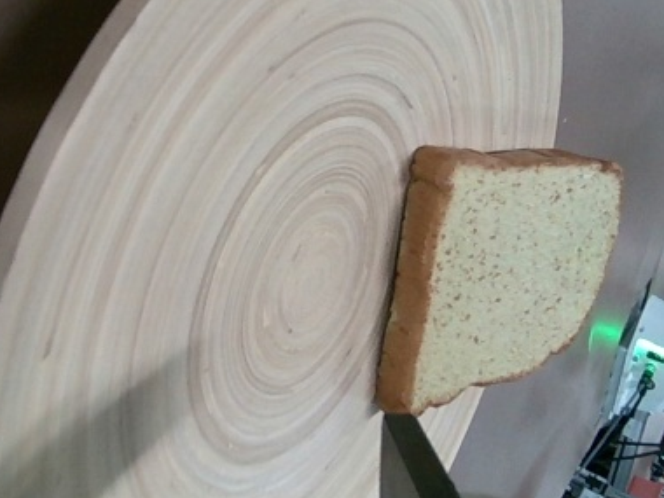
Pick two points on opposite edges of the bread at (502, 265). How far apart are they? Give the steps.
True span ≈ 10.6 cm
Edges: (484, 382), (521, 151)
Apparent span = √((521 − 484)² + (382 − 151)²) = 234 px
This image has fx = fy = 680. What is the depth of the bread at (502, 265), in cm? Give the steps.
Depth = focal length × true span / apparent span = 680 × 10.6 / 234 = 30.8 cm
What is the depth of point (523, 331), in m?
0.31
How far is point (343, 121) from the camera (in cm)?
22.2
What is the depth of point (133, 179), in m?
0.14
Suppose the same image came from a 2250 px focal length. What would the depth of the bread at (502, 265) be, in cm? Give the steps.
Depth = focal length × true span / apparent span = 2250 × 10.6 / 234 = 101.9 cm
